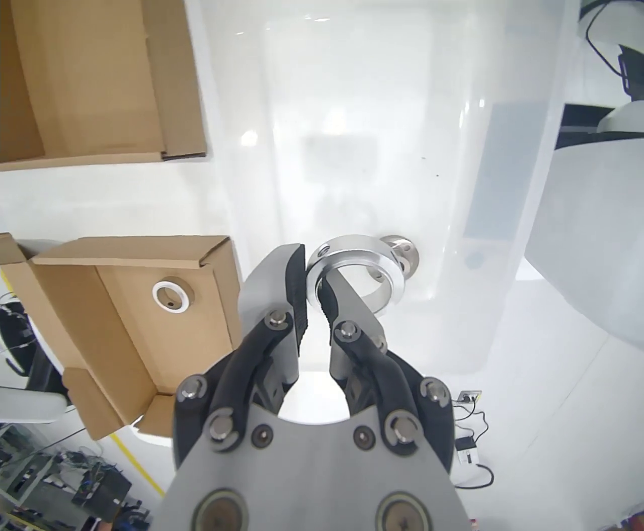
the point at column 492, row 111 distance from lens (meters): 0.20
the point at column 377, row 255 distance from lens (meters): 0.11
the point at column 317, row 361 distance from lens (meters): 0.35
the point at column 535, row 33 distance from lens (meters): 0.17
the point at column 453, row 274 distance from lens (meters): 0.27
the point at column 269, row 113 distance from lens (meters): 0.22
